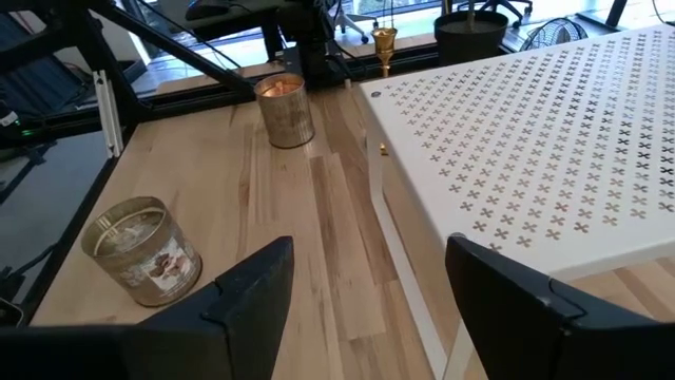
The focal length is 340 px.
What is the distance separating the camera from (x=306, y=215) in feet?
1.393

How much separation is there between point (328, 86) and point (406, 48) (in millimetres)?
204

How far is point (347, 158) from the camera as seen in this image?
1.640 feet

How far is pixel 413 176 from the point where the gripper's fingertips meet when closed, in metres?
0.121

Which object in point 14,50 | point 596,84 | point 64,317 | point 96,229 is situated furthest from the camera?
point 14,50

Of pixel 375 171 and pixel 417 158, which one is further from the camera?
pixel 375 171

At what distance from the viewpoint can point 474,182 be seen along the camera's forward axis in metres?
0.212

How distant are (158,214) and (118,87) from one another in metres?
0.398

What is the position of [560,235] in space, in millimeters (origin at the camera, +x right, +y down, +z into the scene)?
(111, 24, 175)

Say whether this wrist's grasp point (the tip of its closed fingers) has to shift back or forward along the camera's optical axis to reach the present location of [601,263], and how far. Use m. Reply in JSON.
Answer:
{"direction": "forward", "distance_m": 0.055}

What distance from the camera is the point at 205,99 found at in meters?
0.666

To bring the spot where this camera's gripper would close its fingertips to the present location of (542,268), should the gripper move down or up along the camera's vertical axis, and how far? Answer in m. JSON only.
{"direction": "down", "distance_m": 0.019}

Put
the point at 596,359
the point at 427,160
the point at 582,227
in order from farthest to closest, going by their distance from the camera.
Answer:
1. the point at 427,160
2. the point at 582,227
3. the point at 596,359

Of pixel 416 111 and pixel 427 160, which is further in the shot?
pixel 416 111

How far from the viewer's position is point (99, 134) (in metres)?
0.646

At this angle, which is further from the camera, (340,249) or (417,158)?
(340,249)

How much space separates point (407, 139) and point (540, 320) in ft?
0.651

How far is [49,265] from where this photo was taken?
40.9cm

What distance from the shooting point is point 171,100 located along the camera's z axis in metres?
0.687

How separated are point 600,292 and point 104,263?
45.0 cm

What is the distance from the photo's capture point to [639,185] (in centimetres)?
19.3

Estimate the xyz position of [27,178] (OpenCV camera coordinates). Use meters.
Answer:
(-0.528, -0.018, 0.563)

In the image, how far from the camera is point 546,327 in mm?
62

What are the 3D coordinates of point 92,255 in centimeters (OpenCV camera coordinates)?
(-22.6, 5.9, 30.3)

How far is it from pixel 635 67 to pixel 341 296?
1.090 ft

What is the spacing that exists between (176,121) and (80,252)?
30.7 cm

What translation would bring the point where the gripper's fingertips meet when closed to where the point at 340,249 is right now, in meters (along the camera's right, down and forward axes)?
(-0.015, 0.048, 0.271)
